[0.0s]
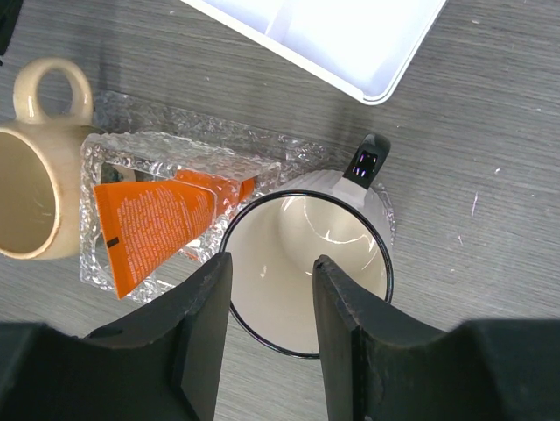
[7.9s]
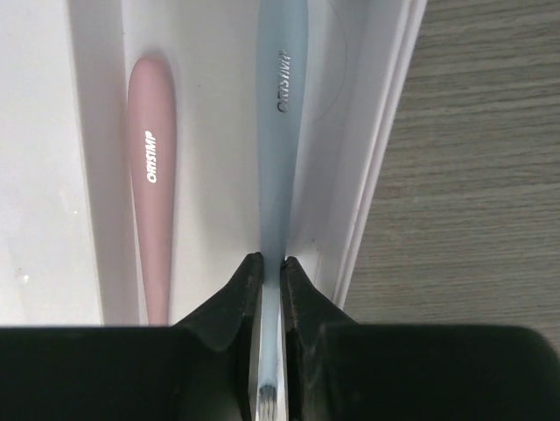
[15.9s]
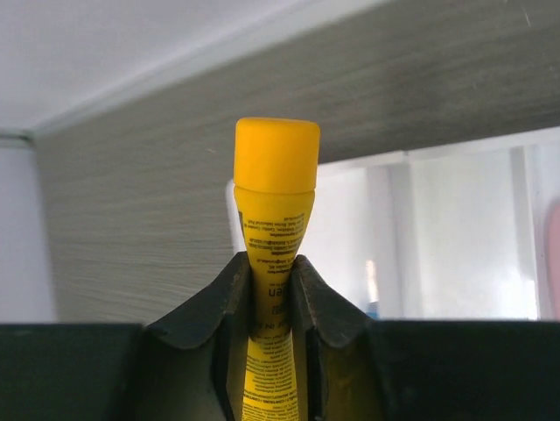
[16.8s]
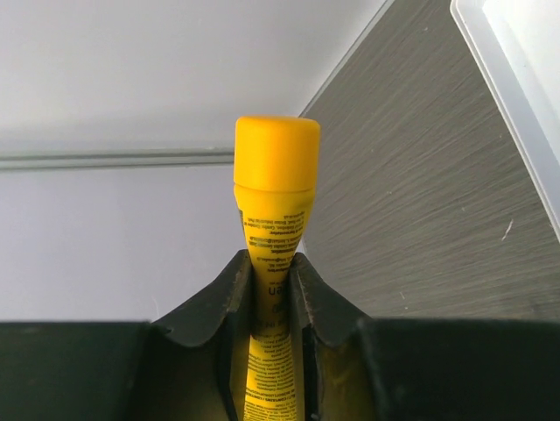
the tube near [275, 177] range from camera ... 11.8 cm
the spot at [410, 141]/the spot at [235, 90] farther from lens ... The spot at [235, 90]
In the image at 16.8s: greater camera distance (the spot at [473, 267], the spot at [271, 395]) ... The spot at [473, 267]
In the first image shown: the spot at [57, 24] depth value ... 30.4 cm
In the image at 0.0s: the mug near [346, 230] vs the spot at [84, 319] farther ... The spot at [84, 319]
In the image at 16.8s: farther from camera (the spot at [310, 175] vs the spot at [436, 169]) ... The spot at [436, 169]
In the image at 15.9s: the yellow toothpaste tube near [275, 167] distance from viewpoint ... 11.6 cm
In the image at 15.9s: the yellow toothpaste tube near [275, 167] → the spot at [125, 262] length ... 41.1 cm
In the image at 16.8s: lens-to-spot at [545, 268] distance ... 35.6 cm
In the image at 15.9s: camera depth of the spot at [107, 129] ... 46.8 cm
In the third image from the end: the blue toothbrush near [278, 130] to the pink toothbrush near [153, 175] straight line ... 4.9 cm
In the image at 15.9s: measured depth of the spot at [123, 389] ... 3.1 cm
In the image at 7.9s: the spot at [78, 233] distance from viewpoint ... 15.5 cm
